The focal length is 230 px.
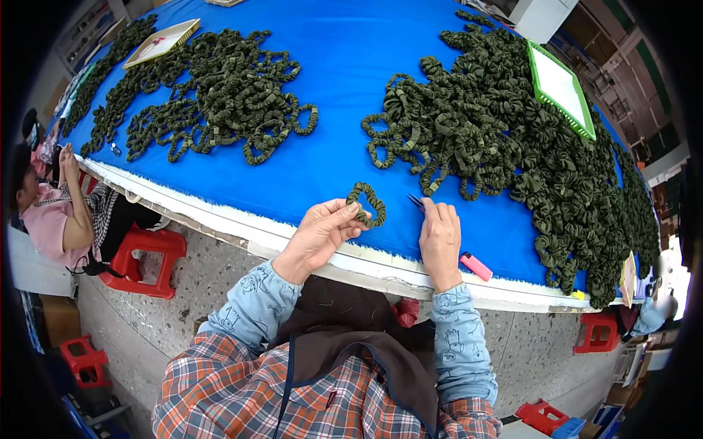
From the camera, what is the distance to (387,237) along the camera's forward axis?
15.09 inches

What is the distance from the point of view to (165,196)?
14.17 inches

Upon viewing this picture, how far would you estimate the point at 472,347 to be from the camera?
0.277m

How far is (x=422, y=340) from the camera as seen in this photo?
0.540 meters

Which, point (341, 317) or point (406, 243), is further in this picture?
point (341, 317)

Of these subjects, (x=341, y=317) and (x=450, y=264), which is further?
(x=341, y=317)

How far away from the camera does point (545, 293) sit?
38.2 cm

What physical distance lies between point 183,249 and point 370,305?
1153mm

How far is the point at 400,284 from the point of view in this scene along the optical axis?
1.179 feet

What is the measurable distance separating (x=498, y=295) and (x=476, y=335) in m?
0.131

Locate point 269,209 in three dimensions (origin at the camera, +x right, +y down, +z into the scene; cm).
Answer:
(-14.7, -0.9, 37.7)

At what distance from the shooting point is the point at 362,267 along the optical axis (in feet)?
1.183

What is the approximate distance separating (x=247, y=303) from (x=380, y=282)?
0.216 metres

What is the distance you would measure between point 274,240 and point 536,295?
0.590 meters

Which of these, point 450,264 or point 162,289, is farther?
point 162,289

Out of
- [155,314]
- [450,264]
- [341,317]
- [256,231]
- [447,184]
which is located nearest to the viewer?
[450,264]

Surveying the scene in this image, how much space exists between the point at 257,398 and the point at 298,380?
54 mm

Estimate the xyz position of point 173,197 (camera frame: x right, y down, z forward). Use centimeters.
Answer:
(-37.7, -3.6, 36.1)

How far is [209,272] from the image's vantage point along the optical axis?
1.038 metres

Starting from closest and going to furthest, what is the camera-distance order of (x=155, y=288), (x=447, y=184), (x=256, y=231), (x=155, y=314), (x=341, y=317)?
(x=256, y=231) → (x=447, y=184) → (x=341, y=317) → (x=155, y=288) → (x=155, y=314)

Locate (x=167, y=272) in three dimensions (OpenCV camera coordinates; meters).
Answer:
(-1.054, 0.329, 0.922)

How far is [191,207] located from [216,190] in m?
0.064

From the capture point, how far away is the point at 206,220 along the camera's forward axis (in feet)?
1.175
